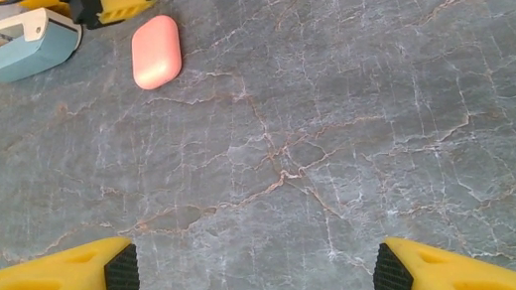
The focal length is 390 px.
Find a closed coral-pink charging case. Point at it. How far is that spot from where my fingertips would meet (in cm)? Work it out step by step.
Where the fingertips would meet: at (256, 256), depth ≈ 9.3 cm
Closed coral-pink charging case: at (155, 51), depth ≈ 31.0 cm
Forward = object depth − fingertip depth = 31.0 − 9.3 = 21.7 cm
Right of the fingertips ≈ -8.0 cm
Down from the fingertips ≈ -8.2 cm
Straight-line distance = √(forward² + right² + down²) = √(21.7² + (-8.0)² + (-8.2)²) = 24.5 cm
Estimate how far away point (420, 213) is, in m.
0.191
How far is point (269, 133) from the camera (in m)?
0.251
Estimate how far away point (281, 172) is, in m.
0.239
